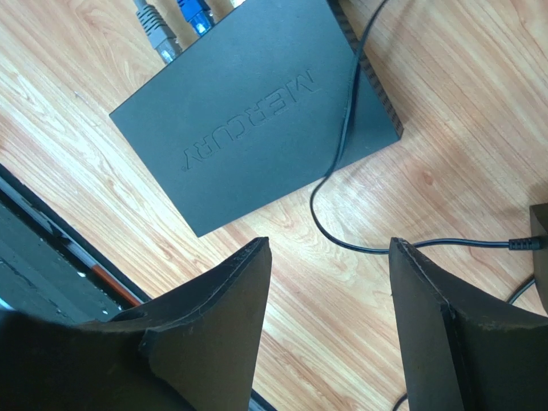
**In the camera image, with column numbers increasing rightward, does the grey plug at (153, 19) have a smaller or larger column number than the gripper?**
smaller

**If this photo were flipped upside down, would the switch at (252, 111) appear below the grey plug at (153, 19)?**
no

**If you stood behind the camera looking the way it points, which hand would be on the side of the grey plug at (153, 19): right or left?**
left

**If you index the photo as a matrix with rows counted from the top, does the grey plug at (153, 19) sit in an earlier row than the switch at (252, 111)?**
yes

